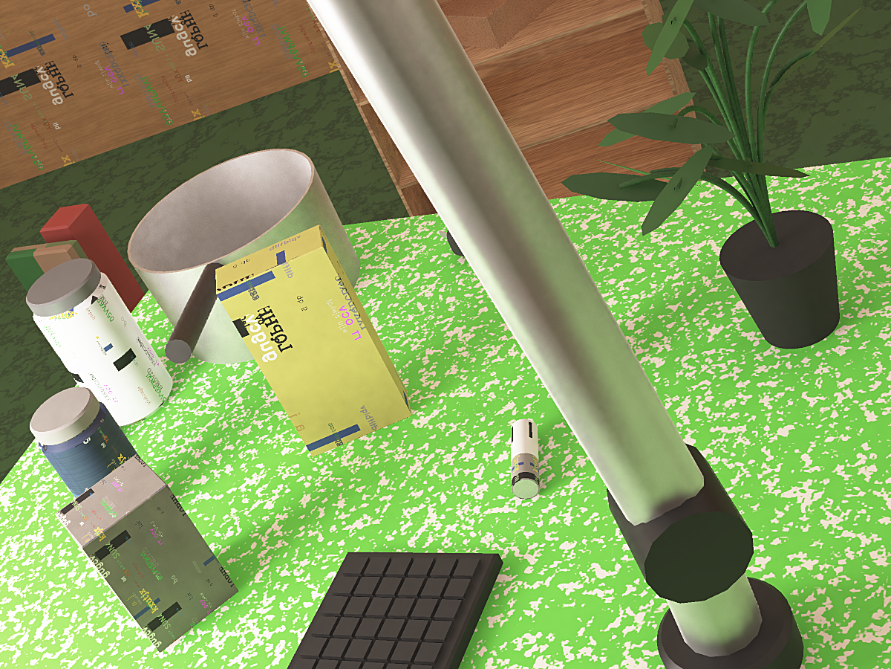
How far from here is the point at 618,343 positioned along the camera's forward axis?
76.4 cm

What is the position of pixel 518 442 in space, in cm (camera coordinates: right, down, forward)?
(5.6, 8.2, 113.6)

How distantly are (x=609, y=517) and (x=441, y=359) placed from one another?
0.947 ft

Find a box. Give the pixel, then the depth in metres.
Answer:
(148, 551), 1.105 metres

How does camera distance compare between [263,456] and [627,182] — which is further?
[263,456]

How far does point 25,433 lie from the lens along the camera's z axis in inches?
112.98

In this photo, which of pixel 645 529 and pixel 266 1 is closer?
pixel 645 529

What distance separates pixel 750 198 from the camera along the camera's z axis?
109.0 centimetres

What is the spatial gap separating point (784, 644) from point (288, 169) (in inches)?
31.60

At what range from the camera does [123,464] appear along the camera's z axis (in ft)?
3.737

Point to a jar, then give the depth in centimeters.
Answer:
(99,340), 135.8 centimeters

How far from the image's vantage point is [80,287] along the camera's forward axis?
133.7 cm

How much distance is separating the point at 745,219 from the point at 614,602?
1.408 ft

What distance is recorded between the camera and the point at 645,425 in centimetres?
78.5

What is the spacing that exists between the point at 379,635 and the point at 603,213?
1.686ft

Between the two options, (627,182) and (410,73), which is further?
(627,182)

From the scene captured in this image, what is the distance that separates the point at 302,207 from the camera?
1386 mm

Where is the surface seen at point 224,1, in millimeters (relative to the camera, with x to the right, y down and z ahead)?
(-533, -803, 3588)

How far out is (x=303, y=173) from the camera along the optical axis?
58.68 inches
